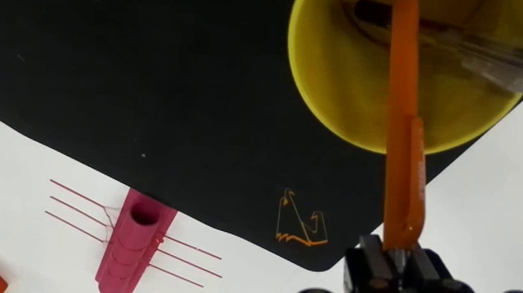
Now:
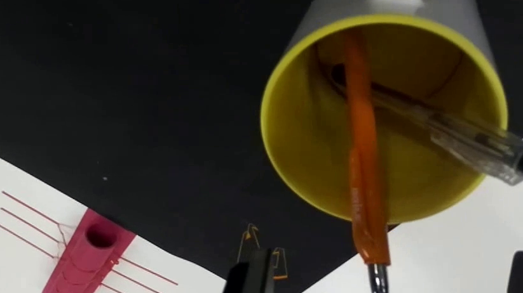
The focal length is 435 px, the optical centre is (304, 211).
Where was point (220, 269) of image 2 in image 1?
[262, 240]
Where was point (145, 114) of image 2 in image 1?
[176, 85]
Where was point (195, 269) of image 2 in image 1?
[238, 241]
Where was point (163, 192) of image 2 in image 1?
[199, 164]
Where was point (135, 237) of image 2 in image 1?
[177, 213]
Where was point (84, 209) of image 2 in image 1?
[127, 189]
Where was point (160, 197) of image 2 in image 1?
[197, 170]
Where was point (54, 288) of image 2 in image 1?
[106, 271]
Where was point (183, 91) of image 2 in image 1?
[210, 55]
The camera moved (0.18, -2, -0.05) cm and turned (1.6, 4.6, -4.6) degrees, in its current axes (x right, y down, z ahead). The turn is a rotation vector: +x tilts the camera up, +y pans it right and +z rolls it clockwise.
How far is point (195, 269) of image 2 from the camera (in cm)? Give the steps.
Match in image 1: (238, 241)
Lens distortion: small
With the camera's turn undone = (238, 241) rotated by (-1.6, -4.6, 4.6) degrees = (199, 247)
Disparity in y = 247 - 269 = -22 px
Pixels from centre = 247 - 211 = 36 px
Depth = (focal length · move down - pixels from centre · move ahead) / disparity = (435 · (-2) - 36 · (-0.05)) / (-22) = (-870 - (-1.8)) / (-22) = -868.2 / (-22) = 39.5 cm
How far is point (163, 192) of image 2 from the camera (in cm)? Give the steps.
Match in image 1: (199, 164)
Lens distortion: small
With the camera's turn undone = (199, 164) rotated by (-1.6, -4.6, 4.6) degrees = (165, 165)
Disparity in y = 165 - 192 = -27 px
Pixels from centre = 165 - 211 = -46 px
Depth = (focal length · move down - pixels from centre · move ahead) / disparity = (435 · (-2) - (-46) · (-0.05)) / (-27) = (-870 - 2.3) / (-27) = -872.3 / (-27) = 32.3 cm
